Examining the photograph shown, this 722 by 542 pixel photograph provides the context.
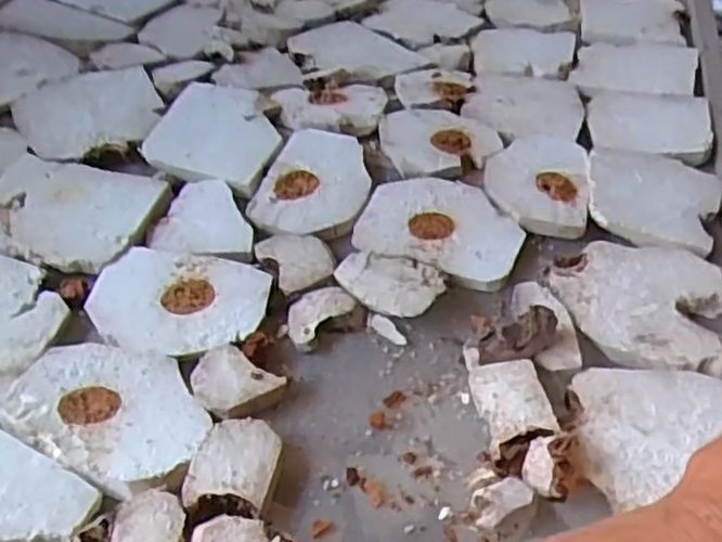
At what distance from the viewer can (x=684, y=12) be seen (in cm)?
76.2

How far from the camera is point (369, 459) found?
410 millimetres

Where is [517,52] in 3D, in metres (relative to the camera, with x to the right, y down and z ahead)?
(0.146, -0.204, 0.708)

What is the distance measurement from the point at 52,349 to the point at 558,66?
494mm

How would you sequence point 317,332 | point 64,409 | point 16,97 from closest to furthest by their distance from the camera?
point 64,409 < point 317,332 < point 16,97

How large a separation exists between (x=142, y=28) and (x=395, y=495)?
489mm

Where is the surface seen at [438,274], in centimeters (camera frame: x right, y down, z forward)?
(5.0, 0.2, 49.0)

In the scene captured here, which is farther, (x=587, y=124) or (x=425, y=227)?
(x=587, y=124)

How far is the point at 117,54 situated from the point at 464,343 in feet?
1.30

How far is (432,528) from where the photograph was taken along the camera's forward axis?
38.5 cm

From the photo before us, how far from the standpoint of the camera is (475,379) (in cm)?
43.8

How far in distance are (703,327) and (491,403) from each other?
15.0 cm

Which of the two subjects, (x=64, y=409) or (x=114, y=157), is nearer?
(x=64, y=409)

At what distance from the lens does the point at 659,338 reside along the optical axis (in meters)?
0.46

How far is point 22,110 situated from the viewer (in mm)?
580

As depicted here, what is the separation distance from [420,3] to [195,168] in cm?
34.7

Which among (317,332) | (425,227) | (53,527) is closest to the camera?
(53,527)

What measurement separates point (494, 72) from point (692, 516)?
474 millimetres

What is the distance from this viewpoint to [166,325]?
1.502 ft

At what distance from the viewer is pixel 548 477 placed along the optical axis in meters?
0.39

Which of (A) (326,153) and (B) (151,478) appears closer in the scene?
(B) (151,478)

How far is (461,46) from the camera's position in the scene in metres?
0.71

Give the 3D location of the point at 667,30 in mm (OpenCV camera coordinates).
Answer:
(297, -233, 734)
